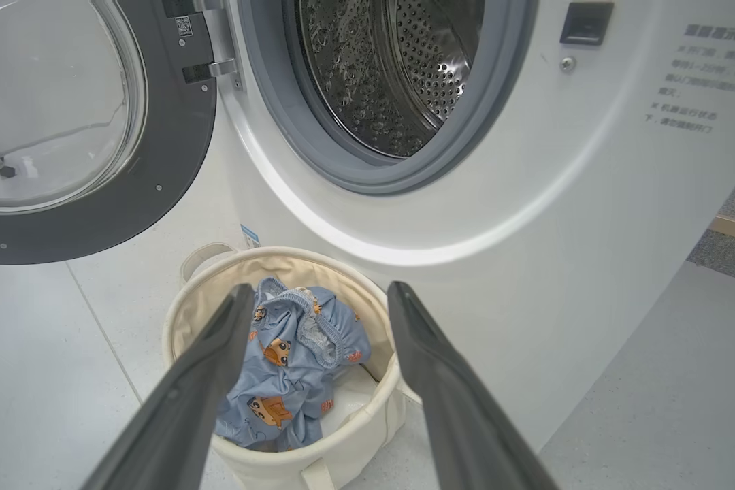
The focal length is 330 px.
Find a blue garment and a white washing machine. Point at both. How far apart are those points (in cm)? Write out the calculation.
Blue garment: at (306, 339), depth ≈ 36.1 cm
White washing machine: at (494, 147), depth ≈ 26.3 cm
Offset in the image plane ≈ 23.6 cm
Depth offset = 36.1 - 26.3 = 9.8 cm
Total distance = √(offset in the image plane² + depth offset²) = √(23.6² + 9.8²) = 25.6 cm
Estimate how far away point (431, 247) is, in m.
0.36
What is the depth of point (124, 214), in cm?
47.7
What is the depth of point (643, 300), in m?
0.21
